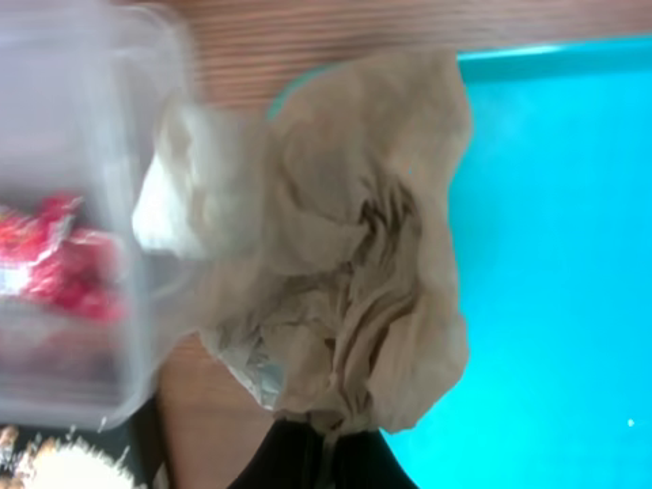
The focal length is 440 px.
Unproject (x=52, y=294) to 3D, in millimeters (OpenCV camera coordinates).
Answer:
(-174, 32, 279)

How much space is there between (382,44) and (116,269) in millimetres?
208

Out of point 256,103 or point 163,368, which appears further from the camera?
point 163,368

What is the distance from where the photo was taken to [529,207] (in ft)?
0.783

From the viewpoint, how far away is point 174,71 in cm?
24.8

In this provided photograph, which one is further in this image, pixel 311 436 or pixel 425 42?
pixel 425 42

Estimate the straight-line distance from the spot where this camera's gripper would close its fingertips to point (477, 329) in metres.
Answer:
0.191

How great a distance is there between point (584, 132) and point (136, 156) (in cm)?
24.9

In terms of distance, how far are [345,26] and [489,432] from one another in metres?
0.257

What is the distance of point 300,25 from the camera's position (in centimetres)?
23.4

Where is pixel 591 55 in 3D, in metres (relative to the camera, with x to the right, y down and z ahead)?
(0.125, -0.089, 0.206)

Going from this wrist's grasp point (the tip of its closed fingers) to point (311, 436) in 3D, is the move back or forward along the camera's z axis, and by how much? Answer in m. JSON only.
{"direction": "back", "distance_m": 0.026}

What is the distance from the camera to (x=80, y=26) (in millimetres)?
248

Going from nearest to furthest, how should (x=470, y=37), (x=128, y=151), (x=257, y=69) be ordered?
(x=470, y=37) → (x=257, y=69) → (x=128, y=151)

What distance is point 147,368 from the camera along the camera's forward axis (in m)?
0.306

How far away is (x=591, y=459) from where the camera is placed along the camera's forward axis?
0.899 feet

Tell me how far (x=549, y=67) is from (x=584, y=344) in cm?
15.6

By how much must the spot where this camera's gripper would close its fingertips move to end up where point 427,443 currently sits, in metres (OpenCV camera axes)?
(0.068, 0.097, 0.194)

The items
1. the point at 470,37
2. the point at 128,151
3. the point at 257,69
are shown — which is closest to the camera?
the point at 470,37

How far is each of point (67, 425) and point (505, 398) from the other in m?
0.316

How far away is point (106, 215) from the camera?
0.277m

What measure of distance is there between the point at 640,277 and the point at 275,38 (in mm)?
238

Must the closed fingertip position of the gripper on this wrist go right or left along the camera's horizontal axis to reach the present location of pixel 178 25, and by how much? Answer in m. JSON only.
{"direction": "left", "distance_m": 0.080}

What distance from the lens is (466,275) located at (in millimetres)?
254

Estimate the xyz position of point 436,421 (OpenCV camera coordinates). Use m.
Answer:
(0.072, 0.115, 0.284)

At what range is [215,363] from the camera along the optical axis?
30.0 centimetres
